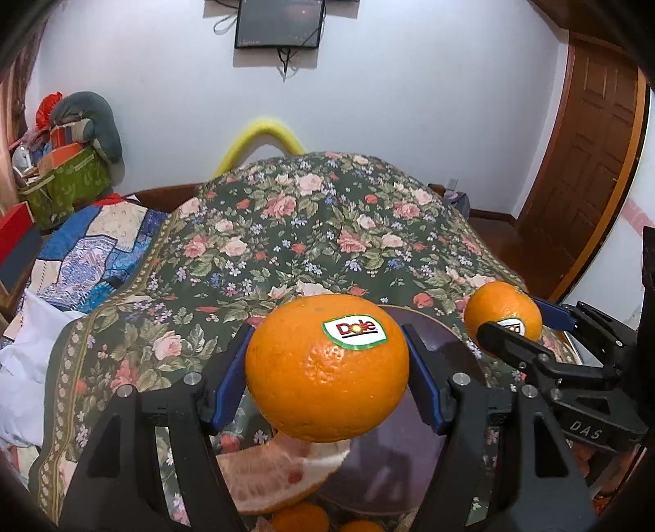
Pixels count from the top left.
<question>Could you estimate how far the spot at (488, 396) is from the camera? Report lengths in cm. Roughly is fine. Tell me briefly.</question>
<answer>Measured from the camera, the spot at (488, 396) is 6 centimetres away.</answer>
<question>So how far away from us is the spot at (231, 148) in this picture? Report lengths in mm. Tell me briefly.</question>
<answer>The z-distance from the camera to the spot at (231, 148) is 1169 millimetres.</answer>
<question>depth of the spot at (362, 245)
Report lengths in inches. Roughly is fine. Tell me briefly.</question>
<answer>The estimated depth of the spot at (362, 245) from the camera is 16 inches.</answer>
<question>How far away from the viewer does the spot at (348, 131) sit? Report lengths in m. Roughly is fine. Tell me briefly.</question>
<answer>In this image, the depth of the spot at (348, 131) is roughly 1.25 metres.</answer>
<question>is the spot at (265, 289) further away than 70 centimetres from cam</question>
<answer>No</answer>
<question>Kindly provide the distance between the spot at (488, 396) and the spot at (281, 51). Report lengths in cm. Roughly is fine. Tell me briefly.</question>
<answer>From the spot at (488, 396) to the spot at (281, 51) it is 136 centimetres.</answer>
